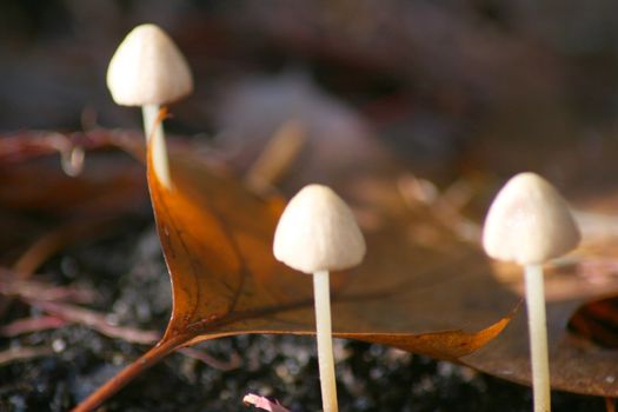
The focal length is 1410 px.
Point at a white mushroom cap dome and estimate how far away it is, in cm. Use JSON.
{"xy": [529, 223], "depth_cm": 16.2}
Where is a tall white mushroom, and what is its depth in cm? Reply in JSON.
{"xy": [150, 84], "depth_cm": 18.9}
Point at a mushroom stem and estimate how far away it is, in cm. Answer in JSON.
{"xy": [157, 144], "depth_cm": 19.8}
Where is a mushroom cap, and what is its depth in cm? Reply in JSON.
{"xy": [318, 232], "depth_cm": 16.4}
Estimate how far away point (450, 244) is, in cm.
23.2
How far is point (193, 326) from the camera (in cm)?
17.2
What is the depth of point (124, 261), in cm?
23.9
